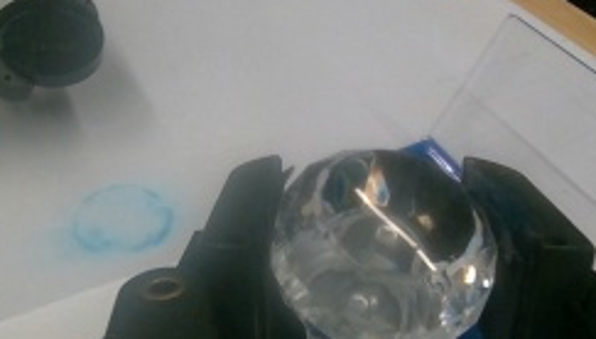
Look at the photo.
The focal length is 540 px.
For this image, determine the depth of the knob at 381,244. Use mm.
82 mm

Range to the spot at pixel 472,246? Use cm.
8.2 cm

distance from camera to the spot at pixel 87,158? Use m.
0.304 m

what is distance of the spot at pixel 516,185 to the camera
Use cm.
9.1 cm

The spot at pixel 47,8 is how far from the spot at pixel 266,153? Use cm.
14.1 cm

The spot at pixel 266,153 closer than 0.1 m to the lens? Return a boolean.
false

